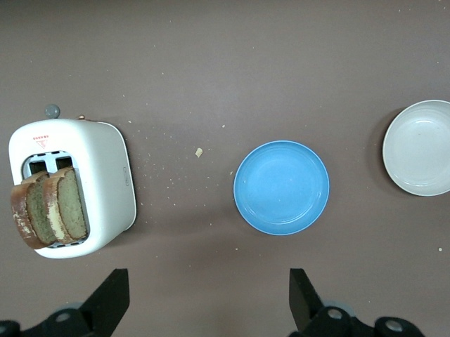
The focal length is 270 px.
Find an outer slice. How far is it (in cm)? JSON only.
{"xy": [61, 194], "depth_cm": 37.6}
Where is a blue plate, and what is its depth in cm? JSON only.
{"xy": [282, 182], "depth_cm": 57.8}
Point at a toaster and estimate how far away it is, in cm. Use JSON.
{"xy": [50, 145], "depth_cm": 41.2}
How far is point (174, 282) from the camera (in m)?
0.603
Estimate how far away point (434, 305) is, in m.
0.615
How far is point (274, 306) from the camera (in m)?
0.612
